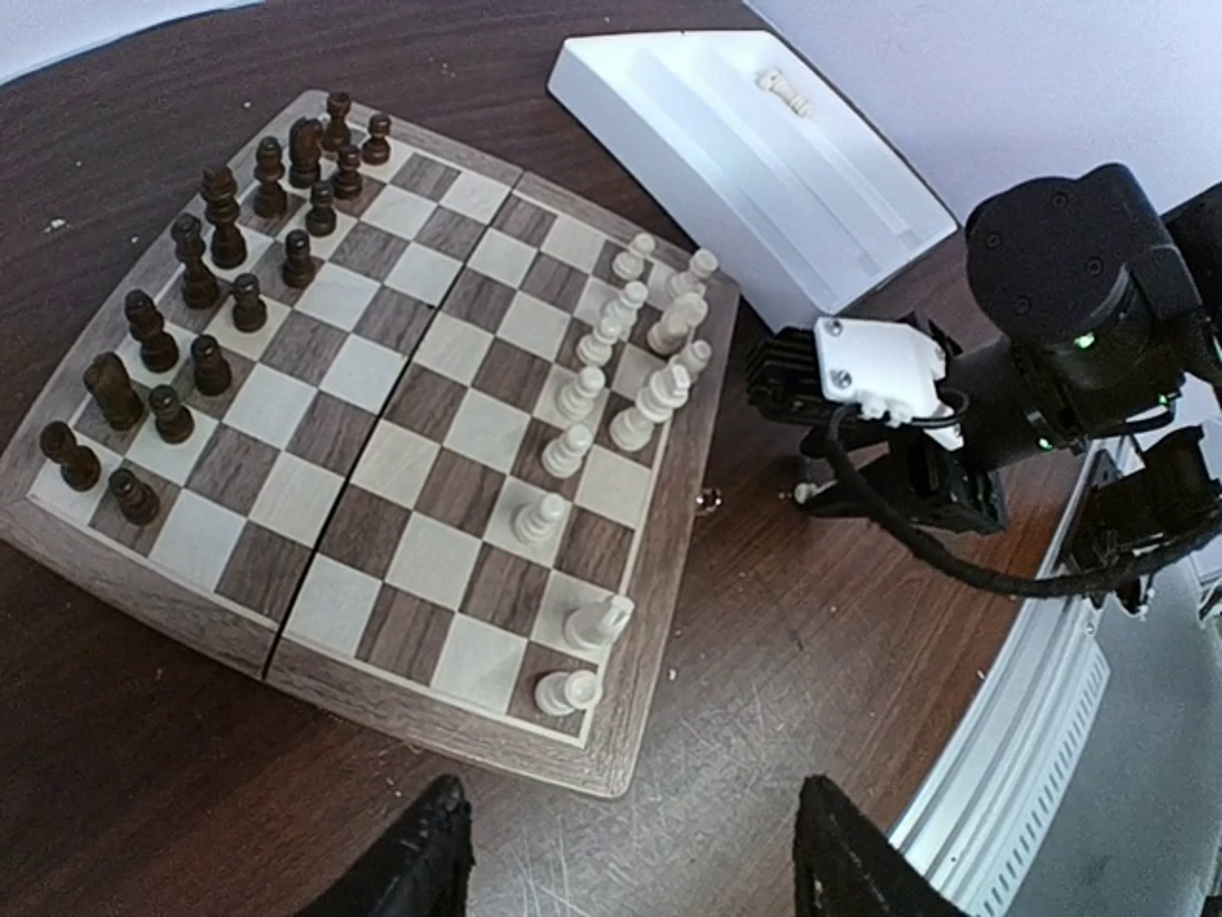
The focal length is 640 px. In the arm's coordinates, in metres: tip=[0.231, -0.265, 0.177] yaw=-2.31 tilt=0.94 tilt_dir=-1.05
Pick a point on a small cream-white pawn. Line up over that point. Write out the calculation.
Small cream-white pawn: pixel (566, 449)
Going straight down, the gripper lands at: (472, 780)
Offset right in the image ≈ 0.019 m
Offset up in the image ≈ 0.129 m
Image right, in the arm's axes = (cos(yaw), sin(yaw)) = (cos(-2.31), sin(-2.31)) = (-0.674, -0.739)
Image up, in the arm's axes = (-sin(yaw), cos(yaw)) = (0.739, -0.674)
Move = offset right * image right + offset up * image up = 0.019 * (-0.674, -0.739) + 0.129 * (0.739, -0.674) = (0.083, -0.101) m
Target = tip + move = (0.231, -0.265) + (0.083, -0.101) = (0.314, -0.366) m
Distance to move = sqrt(0.083^2 + (-0.101)^2) = 0.131 m
Lined up already (within 0.02 m)? 0.131 >= 0.02, so no
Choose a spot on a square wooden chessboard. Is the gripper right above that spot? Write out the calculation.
Square wooden chessboard: pixel (333, 553)
Going straight down, the gripper lands at: (472, 780)
Offset right in the image ≈ -0.064 m
Offset up in the image ≈ 0.077 m
Image right, in the arm's axes = (cos(yaw), sin(yaw)) = (cos(-2.31), sin(-2.31)) = (-0.674, -0.739)
Image up, in the arm's axes = (-sin(yaw), cos(yaw)) = (0.739, -0.674)
Move = offset right * image right + offset up * image up = -0.064 * (-0.674, -0.739) + 0.077 * (0.739, -0.674) = (0.100, -0.005) m
Target = tip + move = (0.231, -0.265) + (0.100, -0.005) = (0.331, -0.270) m
Distance to move = sqrt(0.100^2 + (-0.005)^2) = 0.100 m
Lined up (within 0.02 m)? 0.100 >= 0.02, so no
